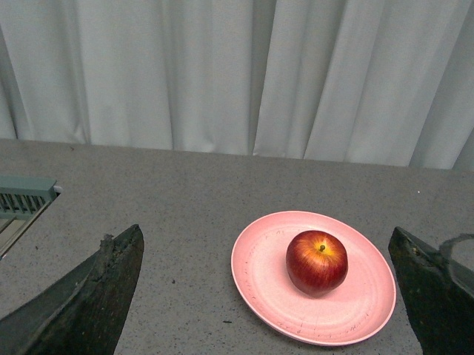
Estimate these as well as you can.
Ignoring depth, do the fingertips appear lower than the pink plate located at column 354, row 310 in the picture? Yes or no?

no

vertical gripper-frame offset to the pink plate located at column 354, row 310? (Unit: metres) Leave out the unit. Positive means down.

0.269

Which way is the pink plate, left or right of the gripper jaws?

right

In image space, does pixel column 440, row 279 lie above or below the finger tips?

below

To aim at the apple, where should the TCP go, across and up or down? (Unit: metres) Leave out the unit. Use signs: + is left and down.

(-0.091, 0.198)

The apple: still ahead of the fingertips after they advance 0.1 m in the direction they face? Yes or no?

yes

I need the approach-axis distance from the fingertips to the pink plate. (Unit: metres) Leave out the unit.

0.167

